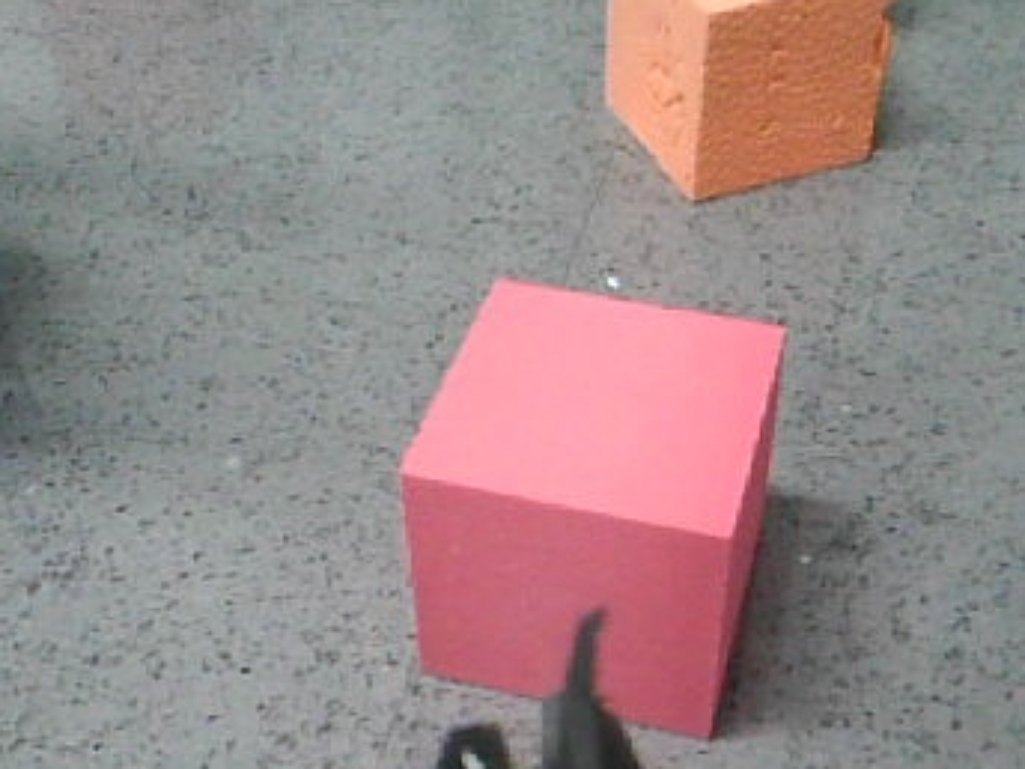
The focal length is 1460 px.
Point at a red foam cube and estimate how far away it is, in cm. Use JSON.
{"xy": [594, 502], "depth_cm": 25.9}
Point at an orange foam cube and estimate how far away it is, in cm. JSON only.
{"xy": [749, 43], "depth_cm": 40.0}
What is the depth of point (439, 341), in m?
0.387
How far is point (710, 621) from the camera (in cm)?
26.7
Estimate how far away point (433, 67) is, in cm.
49.3
